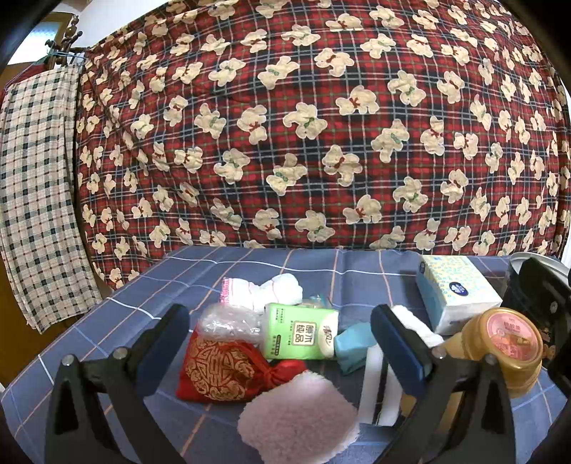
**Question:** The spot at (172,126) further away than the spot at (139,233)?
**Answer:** no

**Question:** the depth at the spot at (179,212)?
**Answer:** 50.4 cm

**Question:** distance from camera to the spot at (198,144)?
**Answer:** 39.3 cm

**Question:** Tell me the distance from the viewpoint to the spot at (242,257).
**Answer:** 43.4 cm

